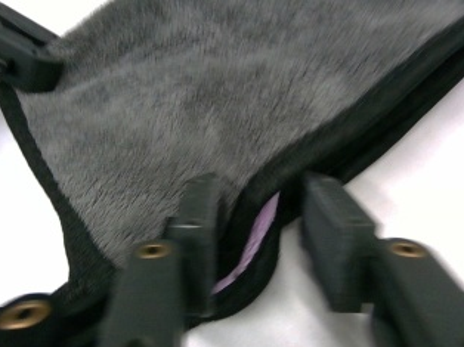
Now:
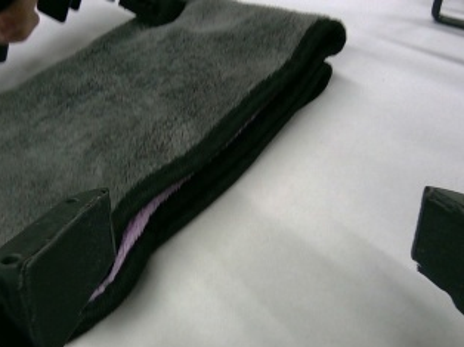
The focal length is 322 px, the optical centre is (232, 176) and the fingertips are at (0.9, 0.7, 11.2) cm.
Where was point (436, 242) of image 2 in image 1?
out of view
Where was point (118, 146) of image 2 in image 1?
[242, 101]
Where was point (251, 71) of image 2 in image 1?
[418, 17]
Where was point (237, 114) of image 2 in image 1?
[410, 67]
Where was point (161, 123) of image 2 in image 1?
[300, 73]
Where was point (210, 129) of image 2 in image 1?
[371, 85]
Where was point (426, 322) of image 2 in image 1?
out of view
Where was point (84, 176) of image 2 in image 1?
[193, 137]
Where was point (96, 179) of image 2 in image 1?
[211, 142]
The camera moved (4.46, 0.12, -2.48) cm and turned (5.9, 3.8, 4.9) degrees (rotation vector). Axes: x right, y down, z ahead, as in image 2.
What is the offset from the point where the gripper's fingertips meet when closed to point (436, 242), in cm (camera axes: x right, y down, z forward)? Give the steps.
In image 1: out of view, so can't triangulate
Depth: about 8.0 cm
Right of the camera = (x - centre x) * depth / focal length = (436 - 232) * 8.0 / 322 = 5.1 cm
Down from the camera = (y - centre y) * depth / focal length = (242 - 176) * 8.0 / 322 = 1.6 cm
Offset = (right, down, depth) - fingertips = (5.1, 1.6, 8.0) - (0.9, 0.7, 11.2) = (4.2, 0.9, -3.2) cm
If I closed now, would that point be between the fingertips? maybe
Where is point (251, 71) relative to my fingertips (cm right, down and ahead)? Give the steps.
In image 1: (418, 17)
Lens distortion: small
Corrected for the turn = (418, 17) rotated by (-5.9, -3.8, -4.9) degrees = (371, 48)
Parallax in x = 371 - 251 = 120 px
Pixels from centre = 371 - 232 = 139 px
Depth = (focal length * move right - pixels from centre * move ahead) / parallax = (322 * 4.46 - 139 * (-2.48)) / 120 = (1436.12 - (-344.72)) / 120 = 1780.84 / 120 = 14.8 cm
Right of the camera = (x - centre x) * depth / focal length = (251 - 232) * 14.8 / 322 = 0.9 cm
Down from the camera = (y - centre y) * depth / focal length = (71 - 176) * 14.8 / 322 = -4.8 cm
Offset = (right, down, depth) - fingertips = (0.9, -4.8, 14.8) - (0.9, 0.7, 11.2) = (0.0, -5.5, 3.6) cm
If I closed now, would that point be between the fingertips? no
